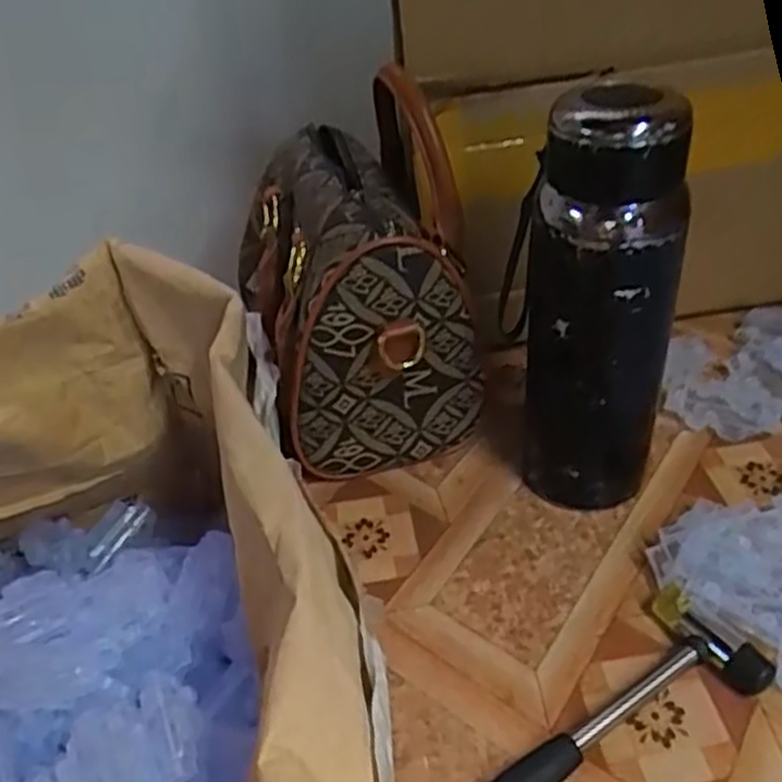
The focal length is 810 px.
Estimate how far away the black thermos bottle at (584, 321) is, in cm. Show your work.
Edge pixels: (630, 82), (554, 504)
Actual size ≈ 22.8 cm
Apparent size = √((630 - 554)² + (504 - 82)²) = 429 px
Depth = focal length × actual size / apparent size = 810 × 22.8 / 429 = 43.0 cm
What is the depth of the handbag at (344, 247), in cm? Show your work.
Edge pixels: (312, 122), (400, 467)
Actual size ≈ 24.1 cm
Apparent size = √((400 - 312)² + (467 - 122)²) = 356 px
Depth = focal length × actual size / apparent size = 810 × 24.1 / 356 = 54.8 cm
